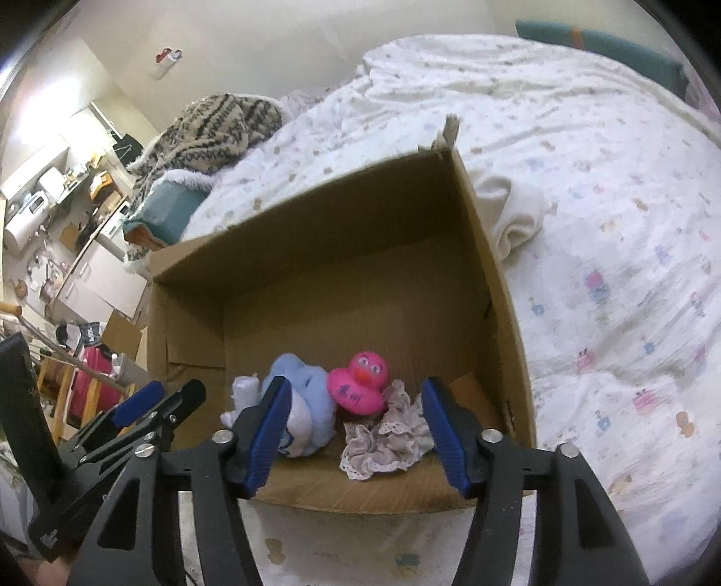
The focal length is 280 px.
Question: How far off is the spot at column 300, row 185 from the spot at column 412, row 328, in mm?
Answer: 438 mm.

Question: How far off is the spot at column 128, row 217 from the spot at column 386, row 190, in mm?
Answer: 1144 mm.

Question: How far off is the spot at column 531, row 519 from the spot at column 401, row 492, in mm?
Answer: 98 mm.

Question: Pick the nearer of the spot at column 412, row 328 and the spot at column 531, row 519.
Answer: The spot at column 531, row 519.

Question: Which object lies further away from the lens, the spot at column 386, row 190 or the spot at column 128, row 217?
Answer: The spot at column 128, row 217.

Question: Which of the spot at column 300, row 185 and the spot at column 377, row 237 is at the front, depth-wise?
Answer: The spot at column 377, row 237.

Question: i need the depth for the spot at column 401, row 492
(Unit: mm)
Answer: 126 mm.

